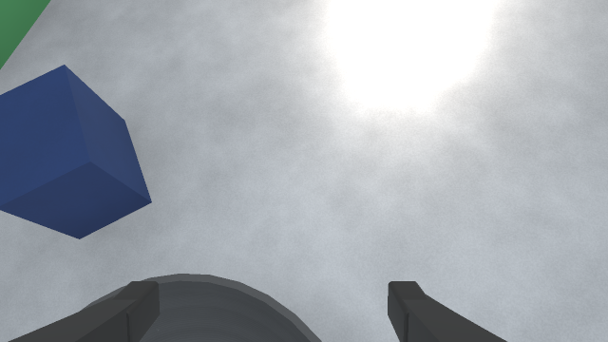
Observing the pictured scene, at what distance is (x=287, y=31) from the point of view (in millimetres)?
254

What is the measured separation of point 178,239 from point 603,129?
0.739 ft

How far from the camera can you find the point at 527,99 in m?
0.210

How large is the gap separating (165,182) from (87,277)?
0.063m

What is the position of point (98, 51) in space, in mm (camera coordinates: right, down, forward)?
(-143, -83, 272)

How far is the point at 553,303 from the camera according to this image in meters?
0.170

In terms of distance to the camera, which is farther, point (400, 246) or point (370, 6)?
point (370, 6)

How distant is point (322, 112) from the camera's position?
226mm

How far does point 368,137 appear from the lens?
215mm

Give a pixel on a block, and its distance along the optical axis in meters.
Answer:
(66, 157), 0.172 meters

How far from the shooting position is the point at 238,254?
0.199 m

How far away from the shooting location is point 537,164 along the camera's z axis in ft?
0.640

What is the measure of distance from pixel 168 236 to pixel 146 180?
3.8 centimetres

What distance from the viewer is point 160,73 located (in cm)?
25.6

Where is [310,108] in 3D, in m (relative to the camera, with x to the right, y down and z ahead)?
(0.004, -0.036, 0.228)

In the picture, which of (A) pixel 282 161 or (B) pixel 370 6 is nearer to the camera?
(A) pixel 282 161

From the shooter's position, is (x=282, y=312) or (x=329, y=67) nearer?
(x=282, y=312)

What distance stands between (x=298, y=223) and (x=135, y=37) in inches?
7.11
